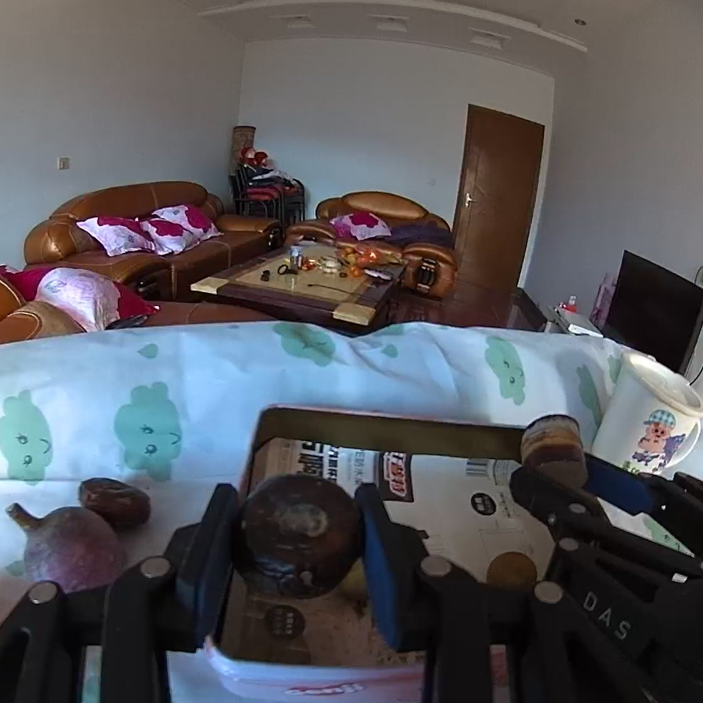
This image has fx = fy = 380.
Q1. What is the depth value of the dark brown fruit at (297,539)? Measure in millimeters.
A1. ~96 millimeters

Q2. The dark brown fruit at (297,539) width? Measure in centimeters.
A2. ~3.4 centimeters

